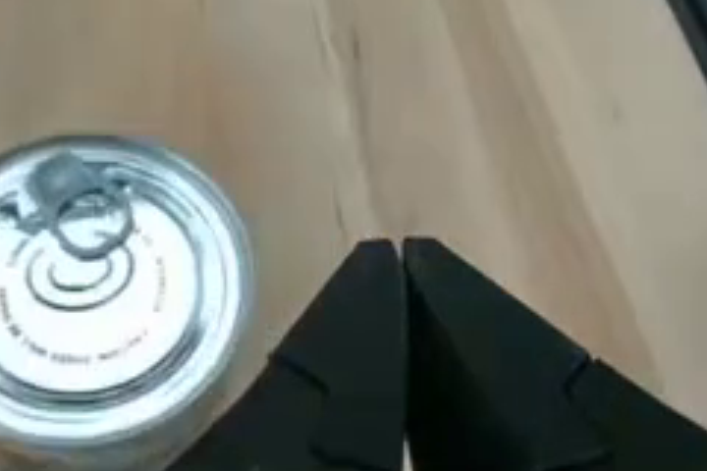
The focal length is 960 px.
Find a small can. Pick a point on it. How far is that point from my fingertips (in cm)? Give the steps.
Where the fingertips would meet: at (403, 276), depth ≈ 11.0 cm
Small can: at (81, 281), depth ≈ 24.0 cm
Forward = object depth − fingertip depth = 24.0 − 11.0 = 13.0 cm
Right of the fingertips ≈ -6.9 cm
Down from the fingertips ≈ 2.4 cm
Total distance = √(forward² + right² + down²) = √(13.0² + (-6.9)² + 2.4²) = 14.9 cm
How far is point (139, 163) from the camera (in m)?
0.260
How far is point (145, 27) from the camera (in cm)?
33.2
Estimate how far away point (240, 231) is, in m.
0.253
